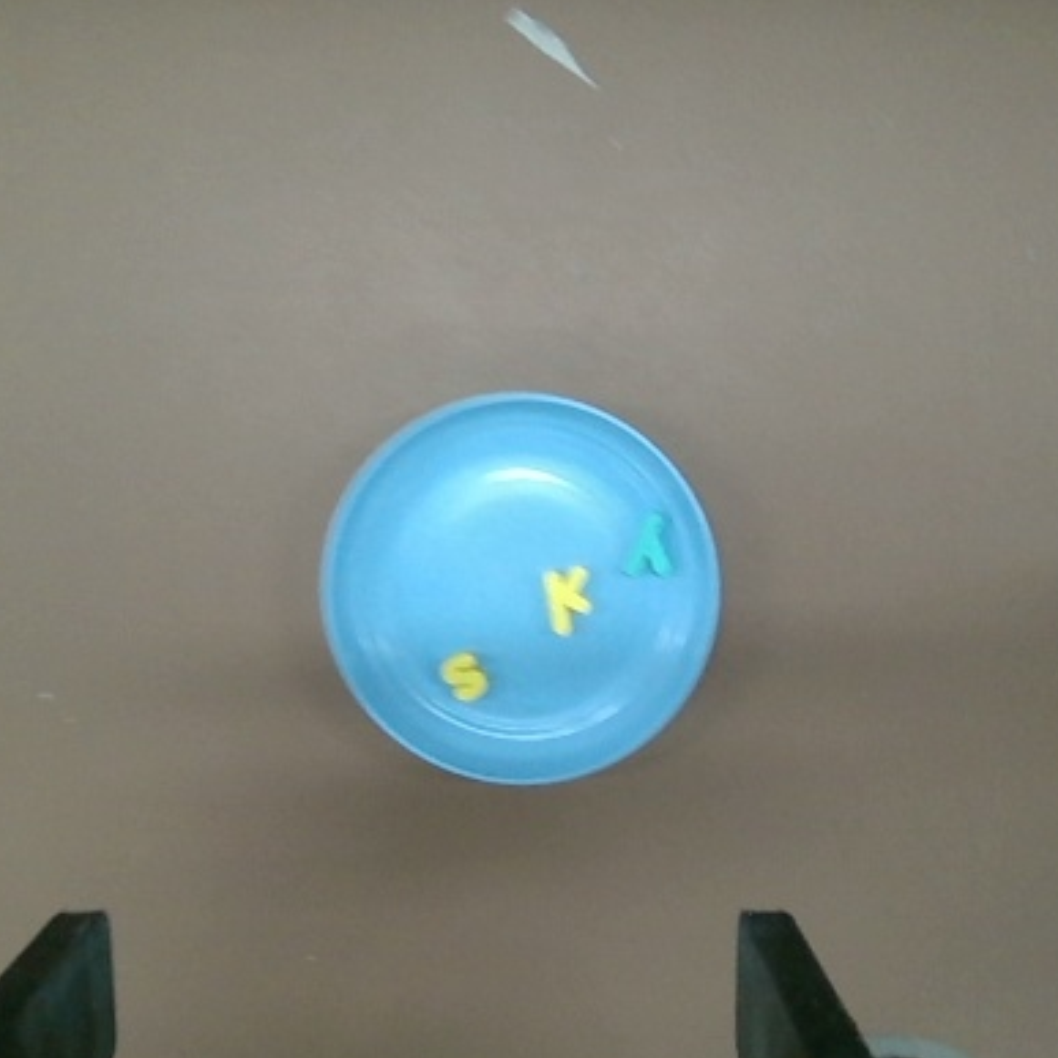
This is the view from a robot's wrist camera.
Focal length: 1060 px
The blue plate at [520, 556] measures 20 centimetres across.
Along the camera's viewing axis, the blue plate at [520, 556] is 55 centimetres out.
